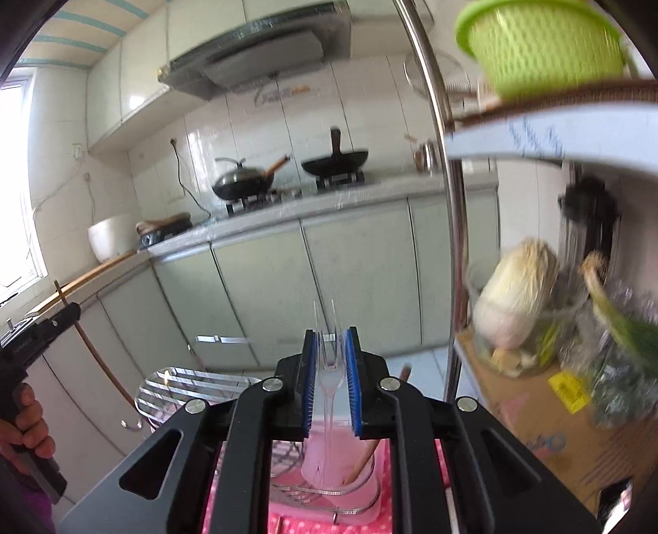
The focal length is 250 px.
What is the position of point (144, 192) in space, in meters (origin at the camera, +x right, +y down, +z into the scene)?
(-1.379, -0.582, 1.441)

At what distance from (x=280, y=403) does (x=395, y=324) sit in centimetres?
103.3

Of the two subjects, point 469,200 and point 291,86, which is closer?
point 469,200

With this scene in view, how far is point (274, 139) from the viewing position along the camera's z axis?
1.298 m

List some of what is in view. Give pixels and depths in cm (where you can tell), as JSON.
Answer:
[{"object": "cabbage", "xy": [514, 299], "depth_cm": 30.8}, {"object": "pink dotted cloth", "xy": [386, 505]}, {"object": "clear plastic fork", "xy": [330, 370]}, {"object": "wire dish rack", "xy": [185, 386]}, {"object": "wooden chopstick", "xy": [364, 459]}]

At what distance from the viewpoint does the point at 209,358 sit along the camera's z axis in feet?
4.002

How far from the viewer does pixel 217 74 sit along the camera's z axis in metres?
0.915

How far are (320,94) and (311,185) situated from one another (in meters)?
0.552

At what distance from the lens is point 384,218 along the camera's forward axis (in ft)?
2.878

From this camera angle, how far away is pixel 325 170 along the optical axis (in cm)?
103.1

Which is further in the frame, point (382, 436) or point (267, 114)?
point (267, 114)

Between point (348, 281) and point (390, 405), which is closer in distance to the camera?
point (390, 405)

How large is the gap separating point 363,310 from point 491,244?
598 millimetres

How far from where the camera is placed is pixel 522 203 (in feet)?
2.134

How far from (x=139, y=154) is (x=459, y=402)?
2132mm

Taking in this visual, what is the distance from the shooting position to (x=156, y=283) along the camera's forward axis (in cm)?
103.6

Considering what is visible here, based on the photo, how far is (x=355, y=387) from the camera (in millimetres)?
81

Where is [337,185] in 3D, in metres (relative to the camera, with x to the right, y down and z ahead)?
(0.030, -0.379, 1.088)
